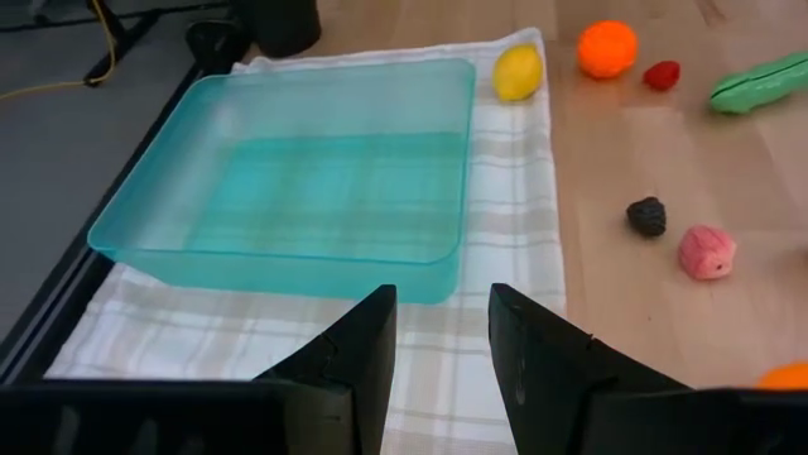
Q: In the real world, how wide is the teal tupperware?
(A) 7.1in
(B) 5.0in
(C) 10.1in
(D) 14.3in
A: (C) 10.1in
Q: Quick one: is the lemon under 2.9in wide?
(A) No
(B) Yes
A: (B) Yes
